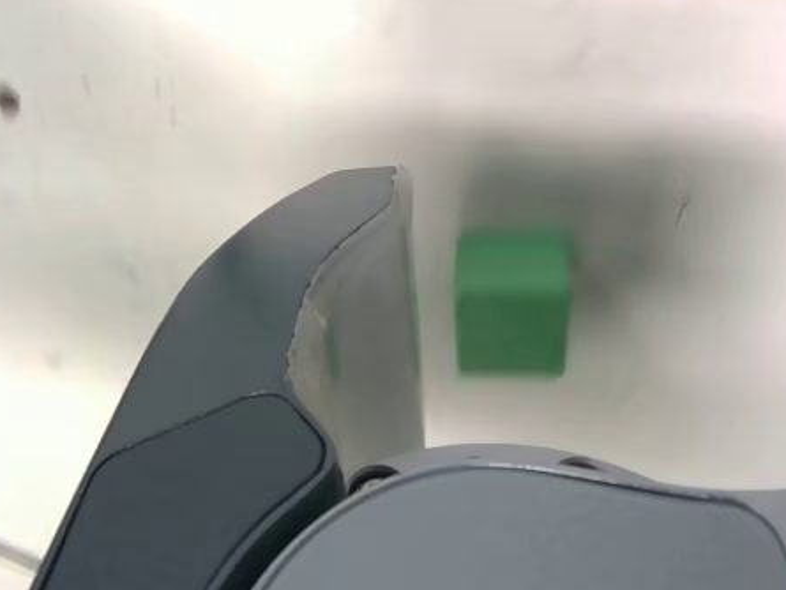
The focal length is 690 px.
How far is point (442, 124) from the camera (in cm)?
24.4
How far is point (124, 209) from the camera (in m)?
0.279
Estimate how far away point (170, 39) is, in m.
0.237
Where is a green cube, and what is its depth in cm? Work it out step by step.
Pixel: (513, 272)
Edges: (513, 232), (513, 373)
Span in the image = 373 − 232 = 141 px
Actual span ≈ 5.2 cm
Distance = focal length × actual span ÷ span in the image = 690 × 5.2 ÷ 141 = 25.4 cm
